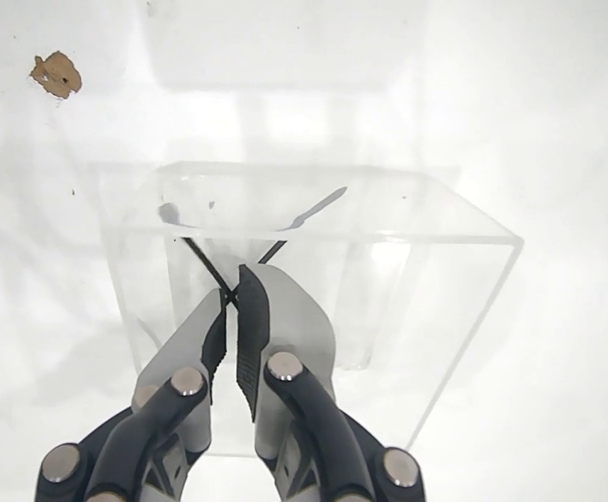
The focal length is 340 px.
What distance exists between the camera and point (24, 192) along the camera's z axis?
0.10 metres

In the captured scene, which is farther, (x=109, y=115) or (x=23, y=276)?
(x=23, y=276)

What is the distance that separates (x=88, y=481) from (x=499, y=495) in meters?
0.28

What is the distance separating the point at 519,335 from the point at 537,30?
0.388 ft

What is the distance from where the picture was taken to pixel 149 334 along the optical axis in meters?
0.14

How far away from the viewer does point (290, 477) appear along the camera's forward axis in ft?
0.26

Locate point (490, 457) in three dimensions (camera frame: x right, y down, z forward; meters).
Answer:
(0.110, 0.124, 0.217)

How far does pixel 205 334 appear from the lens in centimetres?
9.7

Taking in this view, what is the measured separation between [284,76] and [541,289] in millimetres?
128

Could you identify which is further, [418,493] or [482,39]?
[482,39]

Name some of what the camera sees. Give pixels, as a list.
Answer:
- clear box (472, 295)

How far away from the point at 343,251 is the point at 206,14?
0.277 ft

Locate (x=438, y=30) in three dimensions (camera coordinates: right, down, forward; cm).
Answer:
(3.5, -5.7, 9.6)

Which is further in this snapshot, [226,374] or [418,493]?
[226,374]

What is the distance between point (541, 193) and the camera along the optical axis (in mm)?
126

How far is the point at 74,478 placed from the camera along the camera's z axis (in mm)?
58

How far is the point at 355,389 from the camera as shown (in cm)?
17.2

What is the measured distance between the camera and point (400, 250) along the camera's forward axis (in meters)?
0.13
